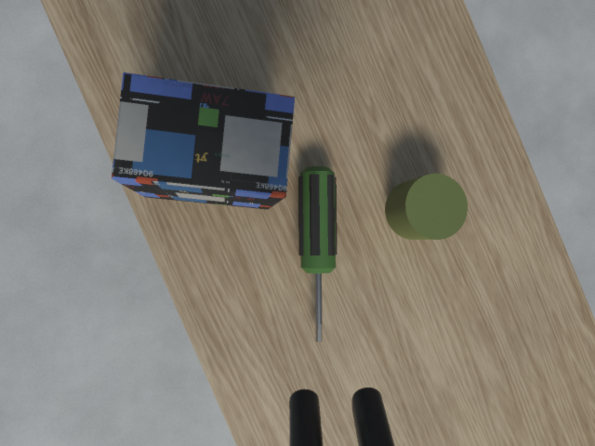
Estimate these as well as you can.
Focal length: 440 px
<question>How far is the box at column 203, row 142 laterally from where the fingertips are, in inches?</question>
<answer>left by 1.8 inches</answer>
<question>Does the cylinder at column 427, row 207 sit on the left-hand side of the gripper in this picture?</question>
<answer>no</answer>
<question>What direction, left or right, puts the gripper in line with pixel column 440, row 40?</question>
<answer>right</answer>
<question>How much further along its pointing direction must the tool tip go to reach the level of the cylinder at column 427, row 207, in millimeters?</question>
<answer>129 millimeters</answer>
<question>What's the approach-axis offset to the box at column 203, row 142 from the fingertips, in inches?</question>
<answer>3.2 inches</answer>
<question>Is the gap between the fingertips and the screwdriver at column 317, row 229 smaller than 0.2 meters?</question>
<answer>yes</answer>
